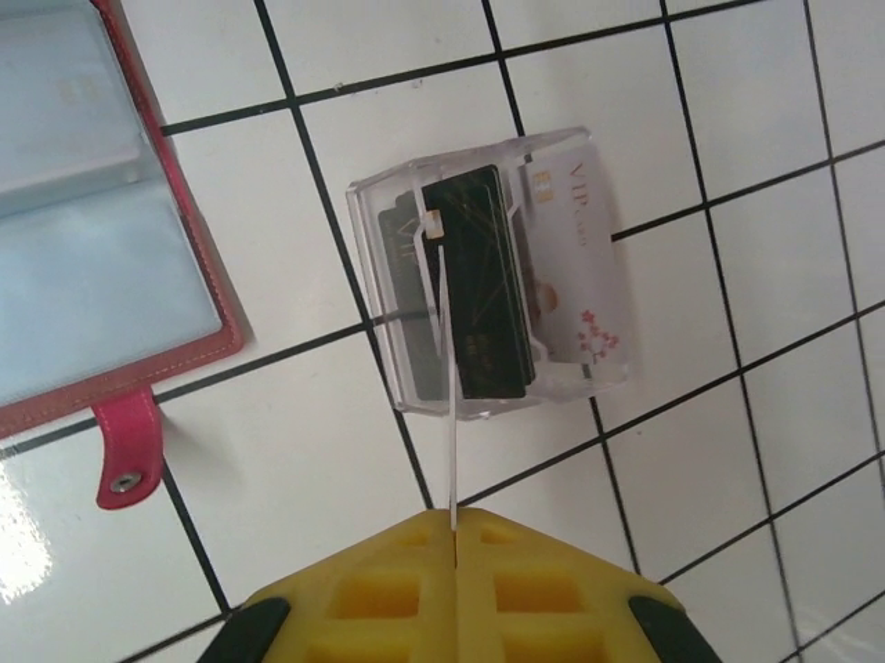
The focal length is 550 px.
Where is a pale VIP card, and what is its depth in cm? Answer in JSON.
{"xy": [578, 314], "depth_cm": 22.4}
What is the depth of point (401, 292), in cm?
24.3
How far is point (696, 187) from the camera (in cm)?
29.9
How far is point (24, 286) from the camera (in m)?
0.20
